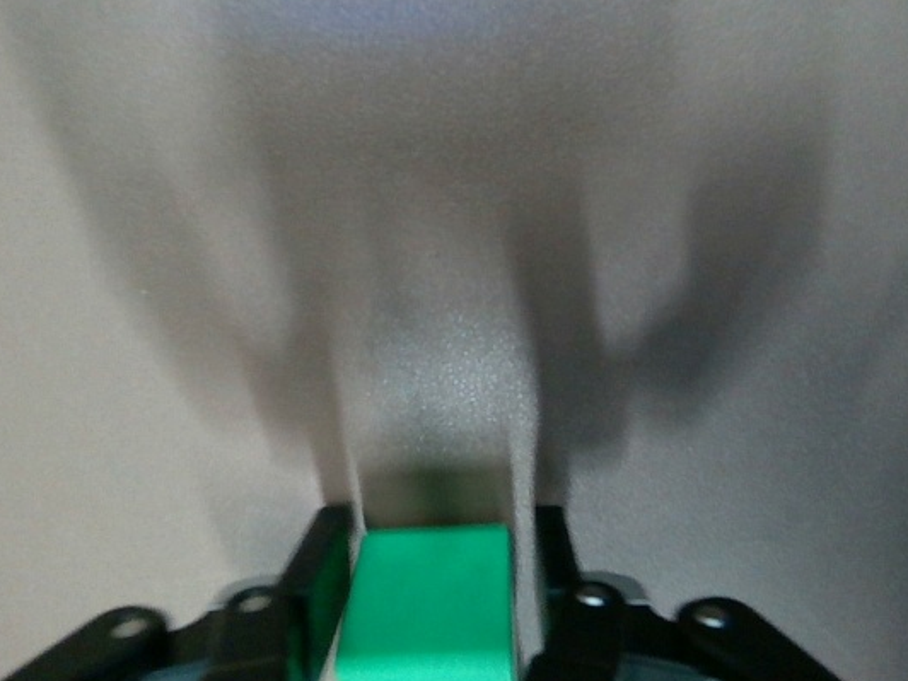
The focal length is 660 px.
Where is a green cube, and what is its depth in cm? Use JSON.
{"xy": [429, 620], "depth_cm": 12.8}
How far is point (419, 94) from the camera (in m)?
0.117
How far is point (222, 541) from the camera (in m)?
0.162
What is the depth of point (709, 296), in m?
0.133
